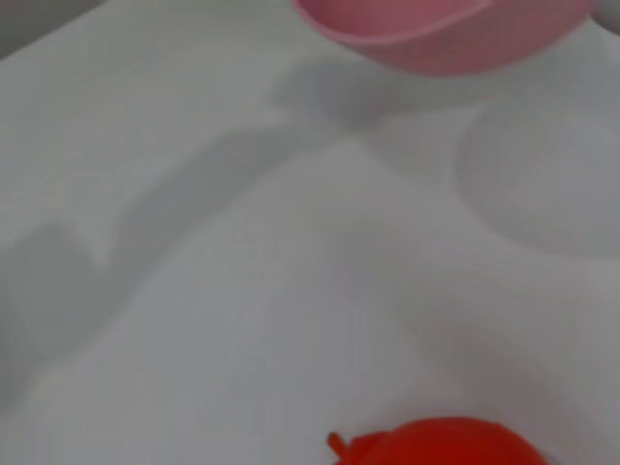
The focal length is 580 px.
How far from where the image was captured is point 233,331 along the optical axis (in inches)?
12.24

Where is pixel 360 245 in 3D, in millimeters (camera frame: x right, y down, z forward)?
(24, 6, 319)

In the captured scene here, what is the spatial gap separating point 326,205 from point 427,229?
0.206 feet

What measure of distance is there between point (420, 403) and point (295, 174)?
0.537 ft

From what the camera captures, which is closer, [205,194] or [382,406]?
[382,406]

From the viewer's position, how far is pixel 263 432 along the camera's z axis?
0.275 meters

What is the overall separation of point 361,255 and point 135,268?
0.462 ft

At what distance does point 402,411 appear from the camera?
0.262m

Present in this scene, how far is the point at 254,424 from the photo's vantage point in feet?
0.914

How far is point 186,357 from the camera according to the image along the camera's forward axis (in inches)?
12.21

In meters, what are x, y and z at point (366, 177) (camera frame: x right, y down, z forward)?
(0.030, -0.033, 0.347)

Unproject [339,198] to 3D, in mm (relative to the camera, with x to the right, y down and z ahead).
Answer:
(13, -21, 343)

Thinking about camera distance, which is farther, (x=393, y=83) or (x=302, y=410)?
(x=393, y=83)

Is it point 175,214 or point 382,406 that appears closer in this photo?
point 382,406

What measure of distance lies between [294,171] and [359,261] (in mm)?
85

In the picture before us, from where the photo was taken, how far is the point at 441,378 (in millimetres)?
264

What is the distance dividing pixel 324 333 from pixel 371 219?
0.236ft

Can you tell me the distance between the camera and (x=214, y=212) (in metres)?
0.366

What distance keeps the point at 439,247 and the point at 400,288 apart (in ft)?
0.099

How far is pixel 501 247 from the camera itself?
29.1cm

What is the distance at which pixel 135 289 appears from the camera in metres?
0.347
